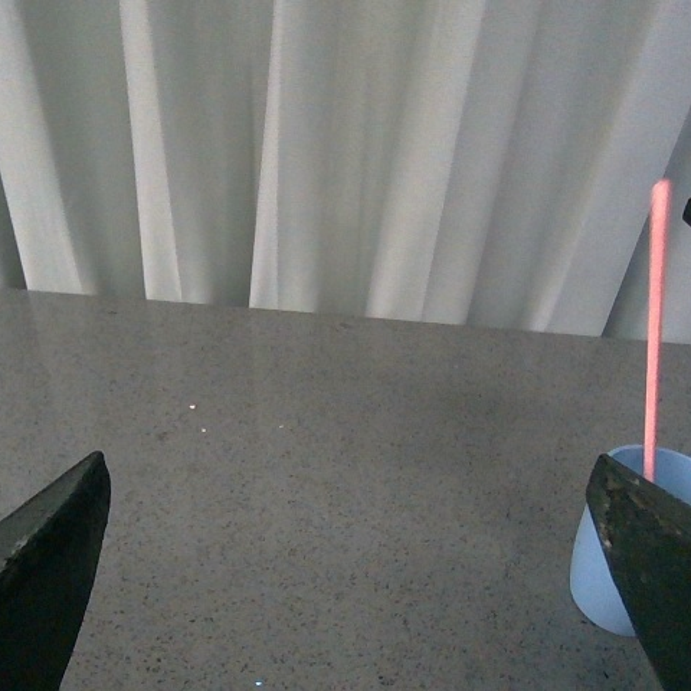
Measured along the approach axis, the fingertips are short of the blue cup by 18.0 centimetres.
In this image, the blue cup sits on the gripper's right.
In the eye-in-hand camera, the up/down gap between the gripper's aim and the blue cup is 16.3 centimetres down.
